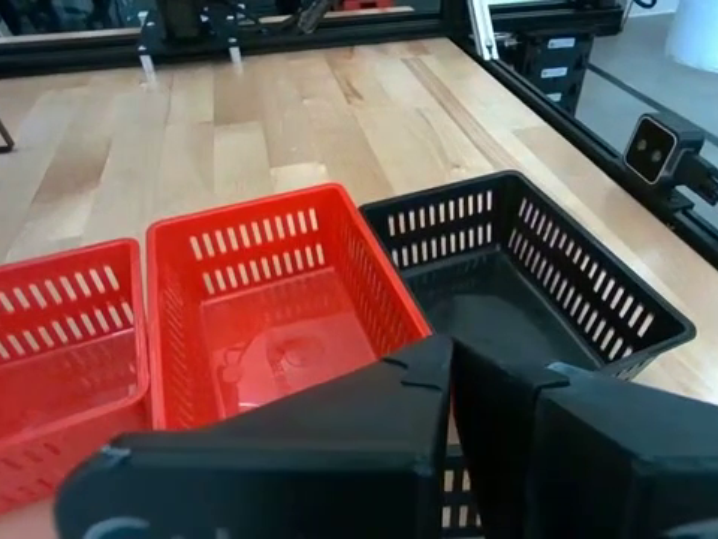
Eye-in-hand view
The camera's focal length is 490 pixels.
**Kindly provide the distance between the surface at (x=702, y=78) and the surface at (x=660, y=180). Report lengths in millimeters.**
That's roughly 2983 mm.

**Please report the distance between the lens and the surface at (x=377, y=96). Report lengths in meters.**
Somewhere near 0.587 m.

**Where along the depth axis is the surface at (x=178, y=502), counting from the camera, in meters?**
The depth is 0.038 m.

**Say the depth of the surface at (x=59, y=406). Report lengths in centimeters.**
The depth is 27.1 cm.

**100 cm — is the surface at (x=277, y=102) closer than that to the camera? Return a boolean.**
True

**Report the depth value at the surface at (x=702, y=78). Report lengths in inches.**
About 101.7 in from the camera.

